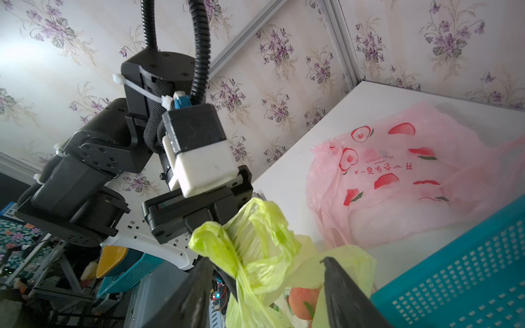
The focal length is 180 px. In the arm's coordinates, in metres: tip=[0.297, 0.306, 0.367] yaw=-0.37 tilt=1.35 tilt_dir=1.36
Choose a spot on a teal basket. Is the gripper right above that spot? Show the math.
Teal basket: pixel (463, 289)
Spot straight below the gripper: below the picture
Offset right in the picture: about 0.124 m
Offset up in the picture: about 0.051 m
Picture right, in the arm's axes = (cos(yaw), sin(yaw)) = (cos(-0.37), sin(-0.37)) = (0.932, -0.362)
Picture up, in the arm's axes = (-sin(yaw), cos(yaw)) = (0.362, 0.932)
Move = offset right * picture right + offset up * picture up = 0.124 * (0.932, -0.362) + 0.051 * (0.362, 0.932) = (0.134, 0.003) m
Goal = tip + move = (0.297, 0.306) + (0.134, 0.003) = (0.431, 0.309) m
Length of the move = sqrt(0.134^2 + 0.003^2) = 0.134 m
Lined up (within 0.02 m)? 0.134 >= 0.02, so no
